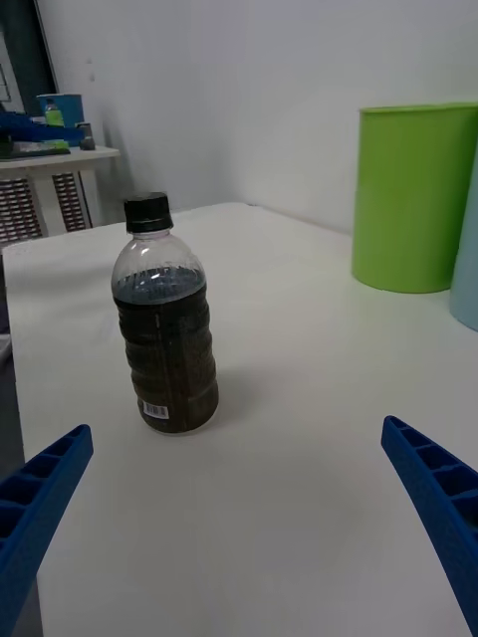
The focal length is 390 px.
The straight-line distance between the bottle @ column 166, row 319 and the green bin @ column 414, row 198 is 34 centimeters.
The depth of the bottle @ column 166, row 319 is 27 centimeters.
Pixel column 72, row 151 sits 148 centimeters from the camera.
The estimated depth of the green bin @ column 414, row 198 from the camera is 45 centimeters.
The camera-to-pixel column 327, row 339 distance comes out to 43 centimeters.
